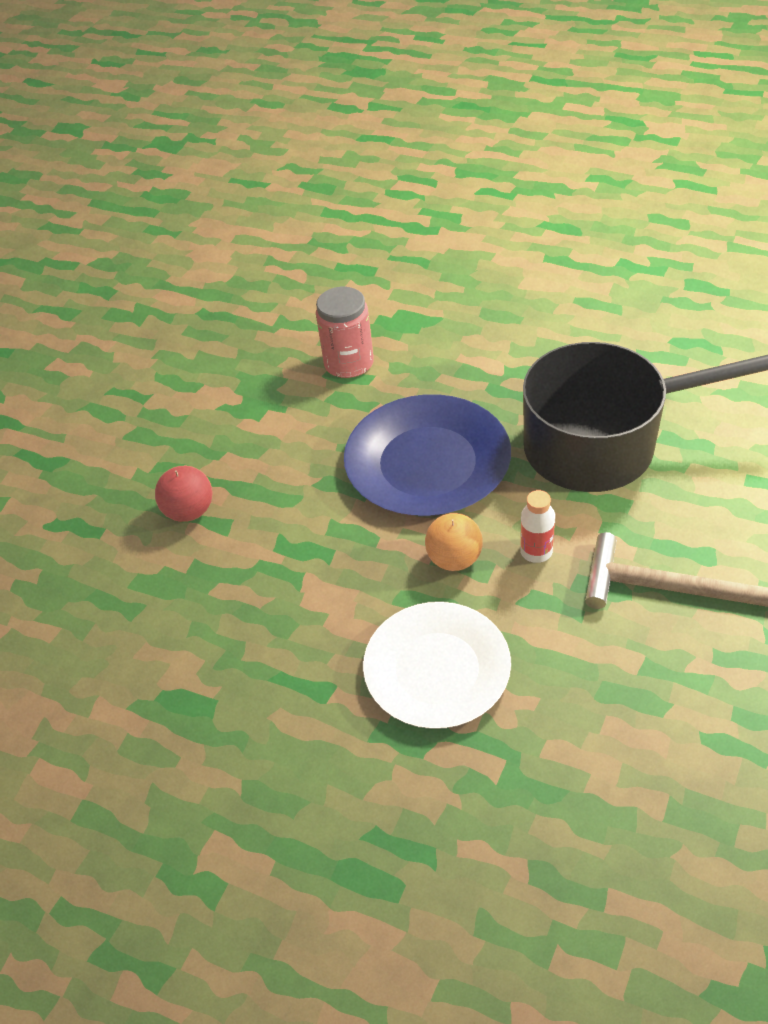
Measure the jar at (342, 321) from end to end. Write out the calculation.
Physical size: about 14.3 cm
Edge pixels: (338, 287), (350, 376)
Size in the image = sqrt((350 - 338)^2 + (376 - 287)^2) = 90 px
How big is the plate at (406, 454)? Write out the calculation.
Physical size: about 24.8 cm
Edge pixels: (344, 454), (510, 454)
Size in the image = 510 - 344 = 166 px
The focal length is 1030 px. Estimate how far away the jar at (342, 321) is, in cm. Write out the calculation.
Distance = focal length * physical size / size in the image = 1030 * 14.3 / 90 = 163.7 cm
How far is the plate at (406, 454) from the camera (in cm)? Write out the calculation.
Distance = focal length * physical size / size in the image = 1030 * 24.8 / 166 = 153.9 cm
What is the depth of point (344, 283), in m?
1.867
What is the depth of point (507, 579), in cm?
140.7
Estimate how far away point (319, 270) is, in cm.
189.8
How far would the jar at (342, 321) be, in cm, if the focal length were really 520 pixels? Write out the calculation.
Distance = focal length * physical size / size in the image = 520 * 14.3 / 90 = 82.6 cm
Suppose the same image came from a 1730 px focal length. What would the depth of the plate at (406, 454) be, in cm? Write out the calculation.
Distance = focal length * physical size / size in the image = 1730 * 24.8 / 166 = 258.5 cm
